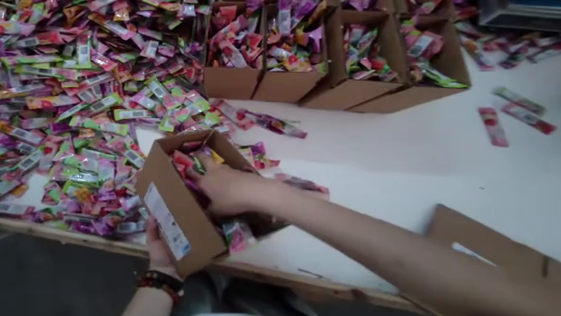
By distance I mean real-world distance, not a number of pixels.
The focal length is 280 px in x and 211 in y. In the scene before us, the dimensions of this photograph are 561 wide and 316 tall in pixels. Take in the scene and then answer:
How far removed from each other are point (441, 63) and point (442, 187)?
348 millimetres

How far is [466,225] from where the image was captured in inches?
31.09

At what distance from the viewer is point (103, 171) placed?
51.7 cm

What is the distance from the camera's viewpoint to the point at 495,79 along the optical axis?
88.7cm

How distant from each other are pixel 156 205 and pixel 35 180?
13.21 inches

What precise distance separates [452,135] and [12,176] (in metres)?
0.99

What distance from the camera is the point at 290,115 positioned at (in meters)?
0.69

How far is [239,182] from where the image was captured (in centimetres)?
32.2

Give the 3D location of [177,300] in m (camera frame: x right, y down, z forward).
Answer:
(-0.148, 0.266, 0.437)

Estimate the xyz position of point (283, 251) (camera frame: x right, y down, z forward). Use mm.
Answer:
(-7, 240, 662)

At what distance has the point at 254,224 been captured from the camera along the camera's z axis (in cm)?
35.5

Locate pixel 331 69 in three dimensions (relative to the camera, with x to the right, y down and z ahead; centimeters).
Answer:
(9.1, -21.1, 53.9)

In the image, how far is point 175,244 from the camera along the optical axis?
0.42m

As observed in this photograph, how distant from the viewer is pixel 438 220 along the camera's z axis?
76.8 centimetres

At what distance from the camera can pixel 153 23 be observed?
1.768ft
